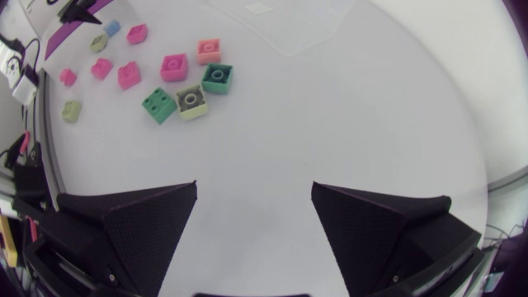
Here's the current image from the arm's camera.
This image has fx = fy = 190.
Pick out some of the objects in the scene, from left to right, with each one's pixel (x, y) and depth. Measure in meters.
- pink toy brick: [129, 75], 0.207 m
- pink toy brick: [138, 34], 0.237 m
- green toy brick: [160, 105], 0.193 m
- pink toy brick: [174, 67], 0.214 m
- light green toy brick: [191, 102], 0.195 m
- pink toy brick: [208, 50], 0.227 m
- green toy brick: [217, 77], 0.220 m
- clear plastic bag: [292, 27], 0.288 m

